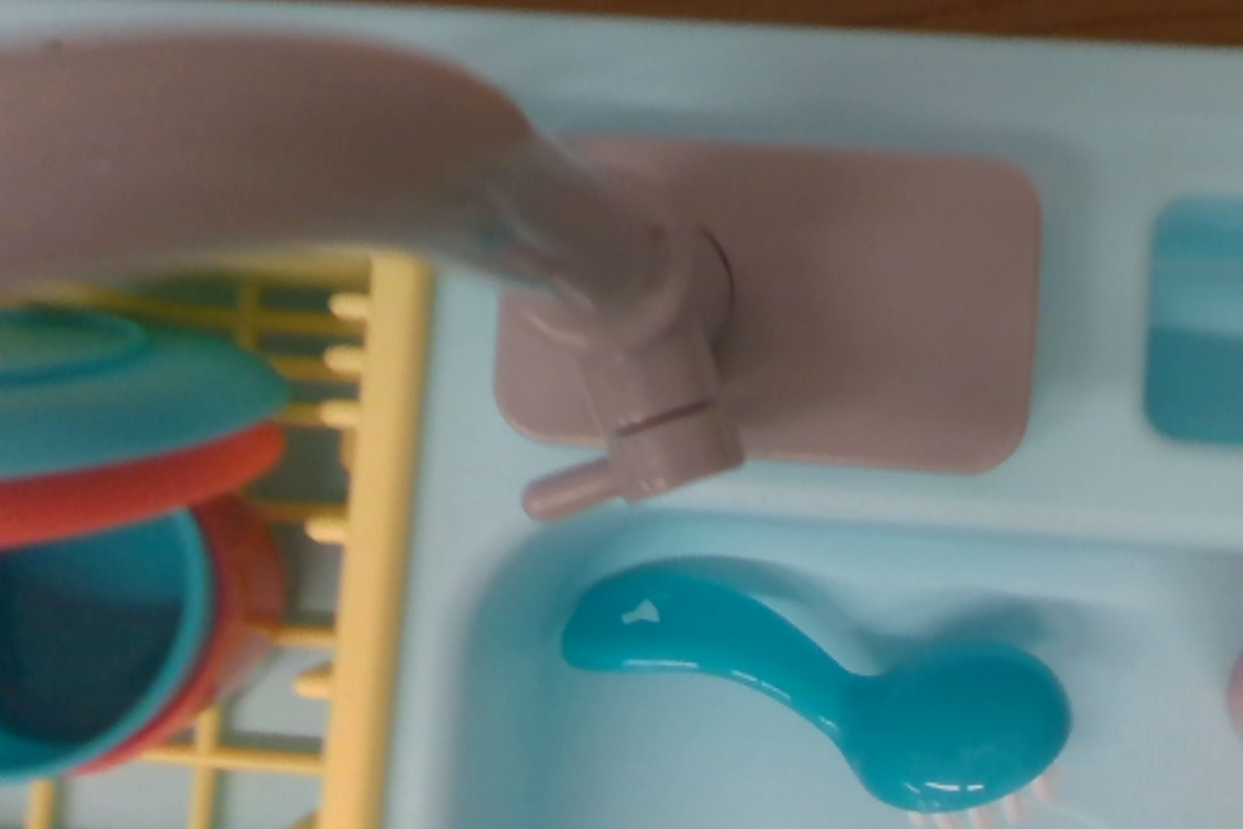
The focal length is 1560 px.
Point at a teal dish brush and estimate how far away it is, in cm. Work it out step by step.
Position in the image: (957, 733)
Opposite edges: (619, 573), (1047, 775)
Apparent size = √((1047 - 619)² + (775 - 573)²) = 473 px
Real size ≈ 9.2 cm
Distance from the camera = focal length · real size / apparent size = 1560 · 9.2 / 473 = 30.3 cm
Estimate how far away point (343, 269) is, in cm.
26.2
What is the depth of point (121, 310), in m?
0.285
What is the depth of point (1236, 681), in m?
0.293
